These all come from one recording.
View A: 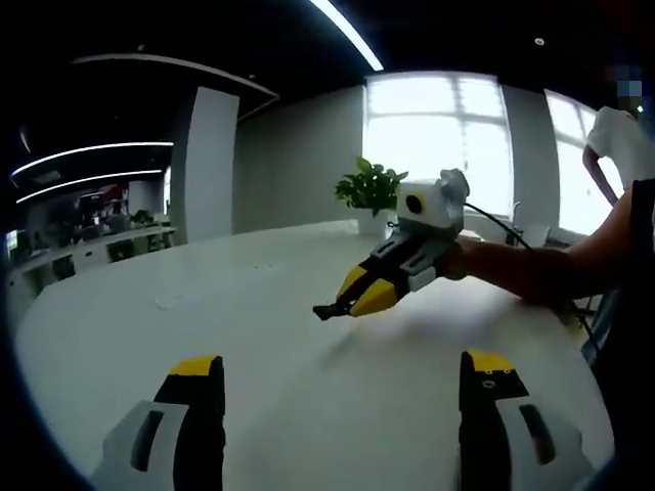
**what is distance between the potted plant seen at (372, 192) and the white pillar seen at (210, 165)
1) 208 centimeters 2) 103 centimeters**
1) 208 centimeters

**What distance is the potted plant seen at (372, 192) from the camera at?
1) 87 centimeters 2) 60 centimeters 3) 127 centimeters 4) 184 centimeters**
1) 87 centimeters

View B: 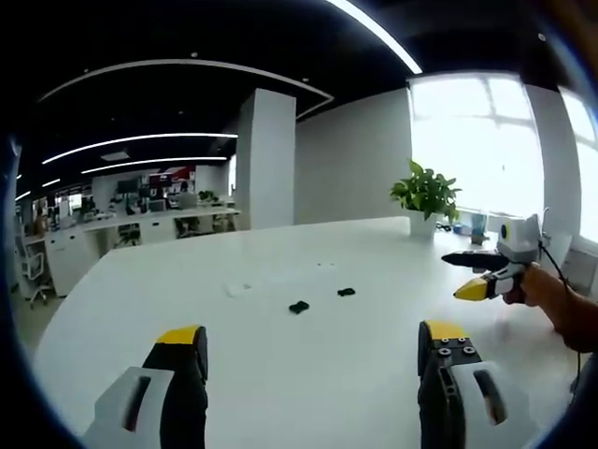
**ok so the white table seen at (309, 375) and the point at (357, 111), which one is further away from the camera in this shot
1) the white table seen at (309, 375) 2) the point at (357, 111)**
2) the point at (357, 111)

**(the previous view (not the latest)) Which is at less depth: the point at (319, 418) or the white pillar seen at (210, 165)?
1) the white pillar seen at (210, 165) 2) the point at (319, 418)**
2) the point at (319, 418)

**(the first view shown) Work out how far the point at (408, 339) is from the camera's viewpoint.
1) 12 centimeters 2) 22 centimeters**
2) 22 centimeters

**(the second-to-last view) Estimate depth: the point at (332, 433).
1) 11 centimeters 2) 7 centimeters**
1) 11 centimeters

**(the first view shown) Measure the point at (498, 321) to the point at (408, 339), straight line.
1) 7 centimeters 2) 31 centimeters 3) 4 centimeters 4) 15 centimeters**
4) 15 centimeters

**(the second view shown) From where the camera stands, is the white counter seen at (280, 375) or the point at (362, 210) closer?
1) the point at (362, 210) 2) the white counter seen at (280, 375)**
2) the white counter seen at (280, 375)

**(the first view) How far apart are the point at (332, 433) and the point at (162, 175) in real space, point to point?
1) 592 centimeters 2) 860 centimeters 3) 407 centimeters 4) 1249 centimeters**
1) 592 centimeters

